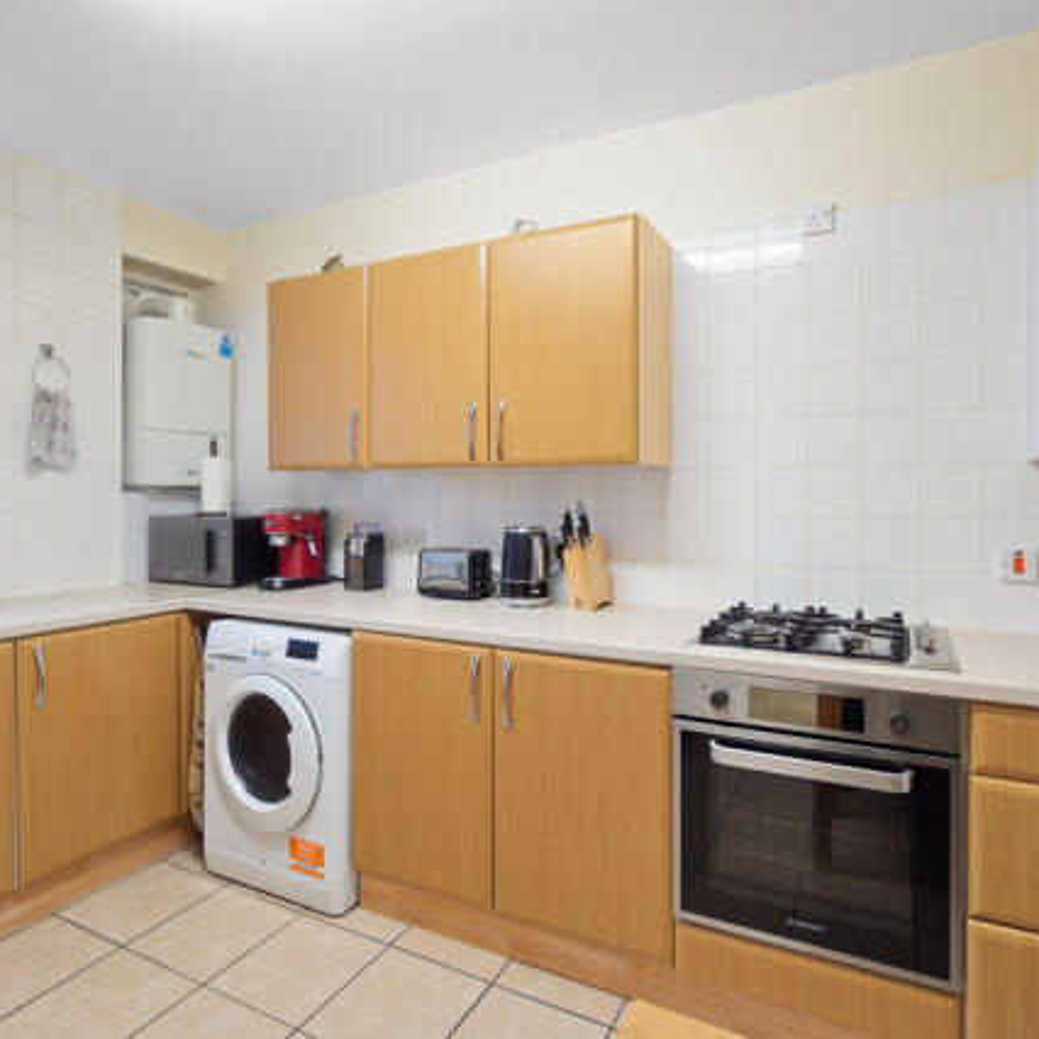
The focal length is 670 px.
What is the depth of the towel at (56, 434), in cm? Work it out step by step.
Edge pixels: (53, 389), (53, 470)
Physical span ≈ 30.3 cm
Apparent span = 470 - 389 = 81 px
Depth = focal length · physical span / apparent span = 670 · 30.3 / 81 = 250.6 cm
